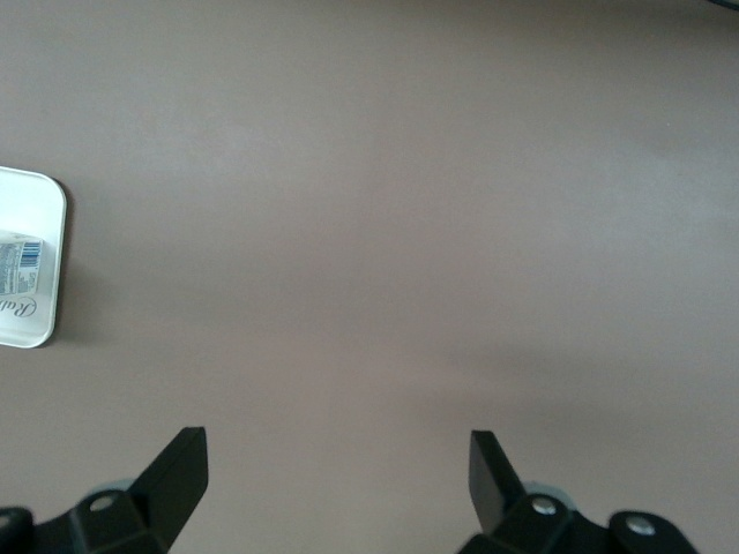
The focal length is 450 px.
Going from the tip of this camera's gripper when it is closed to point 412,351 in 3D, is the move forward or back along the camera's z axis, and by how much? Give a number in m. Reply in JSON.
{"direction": "forward", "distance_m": 0.411}

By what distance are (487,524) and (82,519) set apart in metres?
0.101

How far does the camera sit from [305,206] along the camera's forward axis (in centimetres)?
55.3

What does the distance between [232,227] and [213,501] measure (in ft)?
1.210

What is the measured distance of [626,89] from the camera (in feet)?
1.768

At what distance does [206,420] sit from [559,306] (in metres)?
0.482

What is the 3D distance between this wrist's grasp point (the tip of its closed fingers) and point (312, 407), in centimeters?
43.9

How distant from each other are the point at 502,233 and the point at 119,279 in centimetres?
48.7

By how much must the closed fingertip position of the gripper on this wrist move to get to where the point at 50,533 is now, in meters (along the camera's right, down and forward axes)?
(-0.064, -0.001, -0.061)

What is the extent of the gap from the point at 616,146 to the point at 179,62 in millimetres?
541

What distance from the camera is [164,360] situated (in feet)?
1.889

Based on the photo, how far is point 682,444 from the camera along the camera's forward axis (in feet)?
1.937

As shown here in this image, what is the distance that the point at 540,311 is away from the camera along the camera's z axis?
22.43 inches

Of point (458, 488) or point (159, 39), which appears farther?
point (458, 488)

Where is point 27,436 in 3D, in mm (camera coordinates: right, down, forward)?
(-457, 209, 586)

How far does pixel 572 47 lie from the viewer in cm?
53.3

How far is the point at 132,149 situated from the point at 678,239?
2.266ft

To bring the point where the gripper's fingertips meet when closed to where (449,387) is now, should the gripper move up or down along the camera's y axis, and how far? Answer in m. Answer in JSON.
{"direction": "down", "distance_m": 0.081}

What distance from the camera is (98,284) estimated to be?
0.564 metres

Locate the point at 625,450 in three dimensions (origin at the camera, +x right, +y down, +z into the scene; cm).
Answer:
(33.7, 23.0, 59.1)

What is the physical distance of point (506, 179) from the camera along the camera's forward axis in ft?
1.806

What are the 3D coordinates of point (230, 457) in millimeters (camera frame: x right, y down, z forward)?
(-189, 238, 591)

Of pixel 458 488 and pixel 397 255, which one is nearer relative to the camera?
pixel 397 255

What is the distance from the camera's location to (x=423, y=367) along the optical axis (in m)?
0.578

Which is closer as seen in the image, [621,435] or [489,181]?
[489,181]
